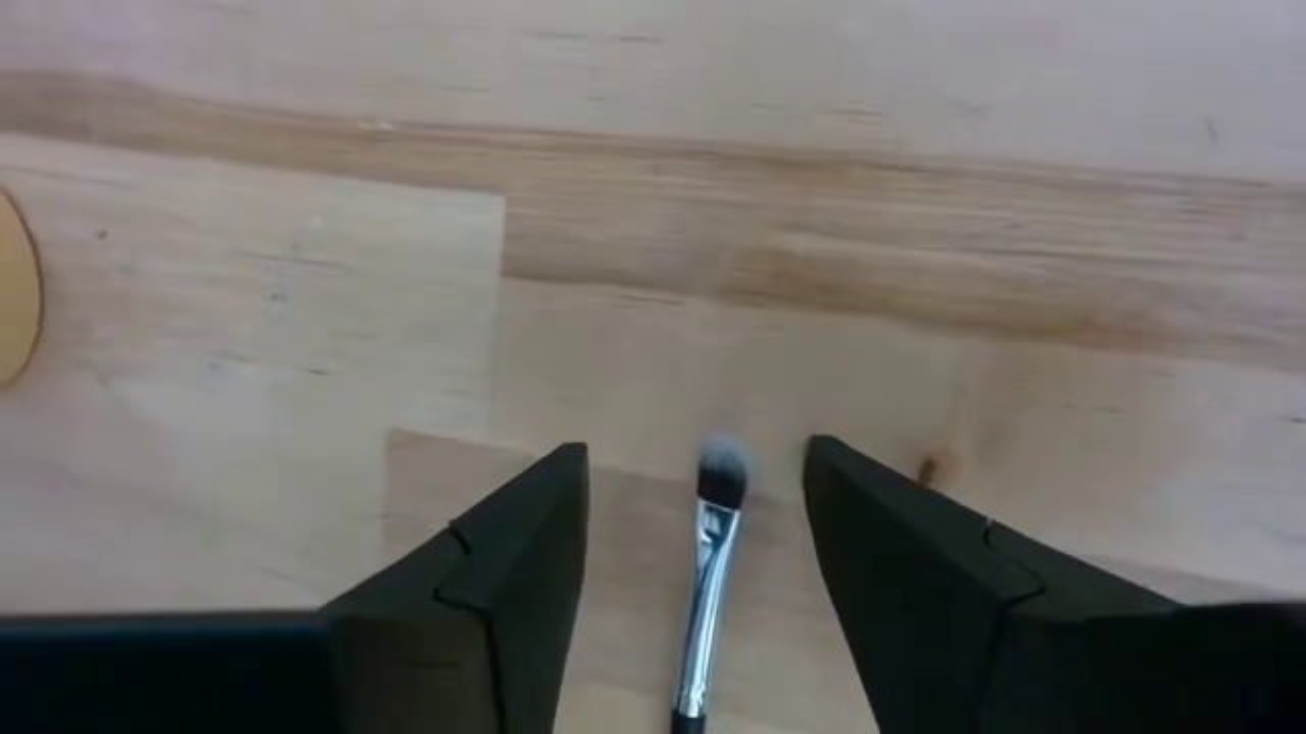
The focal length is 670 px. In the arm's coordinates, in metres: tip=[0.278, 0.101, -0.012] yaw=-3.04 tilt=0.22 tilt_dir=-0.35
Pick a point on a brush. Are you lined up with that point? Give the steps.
Brush: at (711, 582)
Where the gripper would land: (713, 472)
Gap right in the picture ≈ 0.000 m
Gap up in the picture ≈ -0.018 m
Picture right, in the arm's axes = (cos(yaw), sin(yaw)) = (cos(-3.04), sin(-3.04)) = (-0.995, -0.101)
Picture up, in the arm's axes = (-sin(yaw), cos(yaw)) = (0.101, -0.995)
Move = gap right · picture right + gap up · picture up = 0.000 · (-0.995, -0.101) + (-0.018) · (0.101, -0.995) = (-0.002, 0.018) m
Goal = tip + move = (0.278, 0.101) + (-0.002, 0.018) = (0.276, 0.119) m
Length of the move = √((-0.002)² + 0.018²) = 0.018 m
Lined up (within 0.02 m)? 0.018 < 0.02, so yes
